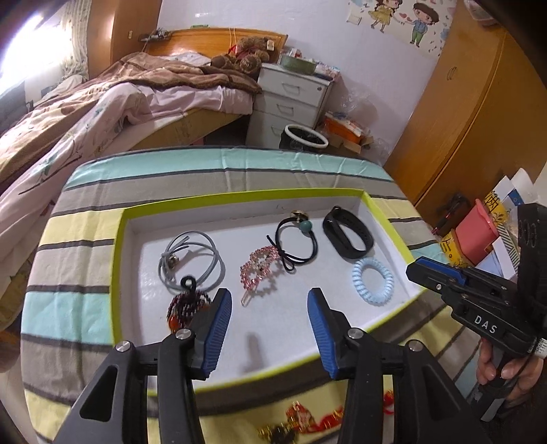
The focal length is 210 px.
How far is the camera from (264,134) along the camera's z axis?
1.197 meters

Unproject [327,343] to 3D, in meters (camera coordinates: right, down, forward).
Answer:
(0.023, 0.042, 0.076)

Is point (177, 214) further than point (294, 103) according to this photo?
No

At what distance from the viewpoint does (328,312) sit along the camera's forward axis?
0.306ft

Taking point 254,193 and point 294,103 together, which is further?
point 294,103

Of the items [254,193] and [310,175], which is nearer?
[254,193]

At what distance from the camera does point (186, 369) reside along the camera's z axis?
0.059m

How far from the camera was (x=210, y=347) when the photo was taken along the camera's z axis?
7.4 cm

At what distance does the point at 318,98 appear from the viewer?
0.928 m

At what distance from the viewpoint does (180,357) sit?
6.2 centimetres

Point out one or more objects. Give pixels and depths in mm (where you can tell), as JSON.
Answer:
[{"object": "pale blue coil tie", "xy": [373, 280]}, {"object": "green bead", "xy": [306, 226], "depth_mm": 216}, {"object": "bin", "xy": [304, 136]}, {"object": "dark beaded ornament", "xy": [186, 304], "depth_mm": 129}, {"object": "wooden wardrobe", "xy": [472, 112]}, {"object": "black wristband", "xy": [347, 235]}]

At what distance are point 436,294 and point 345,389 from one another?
0.191 meters

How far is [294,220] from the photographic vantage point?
0.731 ft

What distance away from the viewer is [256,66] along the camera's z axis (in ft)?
2.848

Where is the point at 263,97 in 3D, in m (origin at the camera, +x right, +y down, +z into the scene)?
(-0.043, -0.821, 1.013)

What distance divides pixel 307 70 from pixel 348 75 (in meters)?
0.467

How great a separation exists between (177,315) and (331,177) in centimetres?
28.3

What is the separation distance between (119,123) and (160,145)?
0.646 ft
